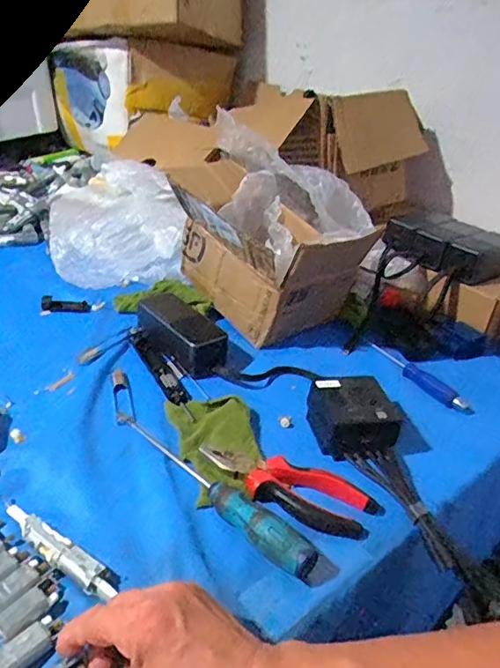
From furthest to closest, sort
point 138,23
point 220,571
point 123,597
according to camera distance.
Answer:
point 138,23
point 220,571
point 123,597

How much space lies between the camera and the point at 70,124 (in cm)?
125.5

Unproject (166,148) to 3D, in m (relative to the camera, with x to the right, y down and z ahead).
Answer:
(-0.161, -0.359, 1.027)

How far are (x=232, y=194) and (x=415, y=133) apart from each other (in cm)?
35.6

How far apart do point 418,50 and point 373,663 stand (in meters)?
0.933

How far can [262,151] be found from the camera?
0.742 metres

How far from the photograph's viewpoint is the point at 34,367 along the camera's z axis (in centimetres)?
60.7

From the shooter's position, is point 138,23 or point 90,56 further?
point 90,56

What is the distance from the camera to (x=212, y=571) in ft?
1.336

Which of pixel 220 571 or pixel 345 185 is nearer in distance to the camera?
pixel 220 571

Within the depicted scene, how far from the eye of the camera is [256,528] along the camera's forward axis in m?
0.420

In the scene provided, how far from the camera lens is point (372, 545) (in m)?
0.446

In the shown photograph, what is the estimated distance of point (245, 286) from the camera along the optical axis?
0.688 metres

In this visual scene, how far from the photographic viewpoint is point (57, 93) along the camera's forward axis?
1.234m

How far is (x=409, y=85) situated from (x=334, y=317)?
1.911ft

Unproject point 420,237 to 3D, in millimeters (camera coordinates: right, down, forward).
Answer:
(245, -138, 762)

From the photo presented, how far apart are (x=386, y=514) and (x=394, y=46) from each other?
0.870m

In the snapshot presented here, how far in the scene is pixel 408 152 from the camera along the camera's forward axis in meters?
0.908

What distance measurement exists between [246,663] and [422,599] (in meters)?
0.185

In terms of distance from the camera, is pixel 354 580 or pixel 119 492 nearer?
pixel 354 580

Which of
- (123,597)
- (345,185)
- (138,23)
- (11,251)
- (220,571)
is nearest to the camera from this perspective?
(123,597)

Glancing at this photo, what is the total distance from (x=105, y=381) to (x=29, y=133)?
0.894 metres

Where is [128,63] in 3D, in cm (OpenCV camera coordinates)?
(-25.7, -57.0, 111.8)
